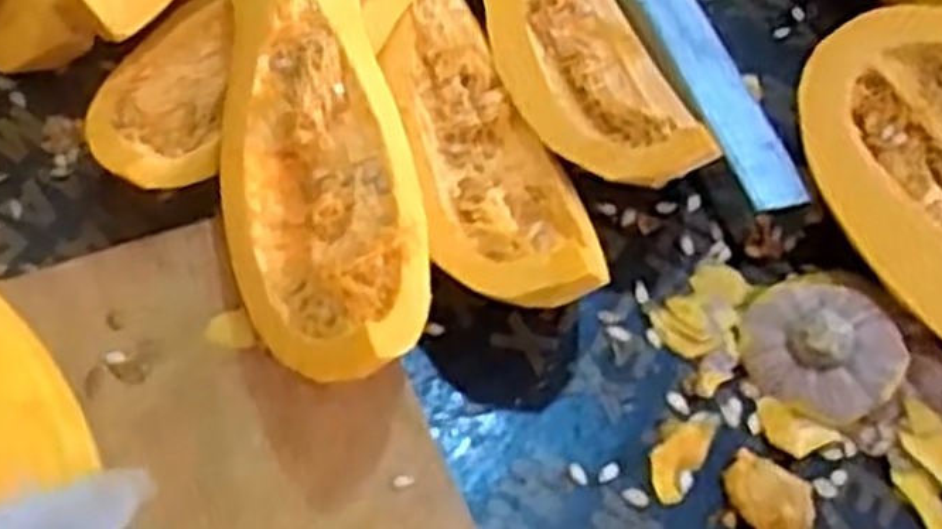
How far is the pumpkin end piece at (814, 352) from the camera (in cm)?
62.5
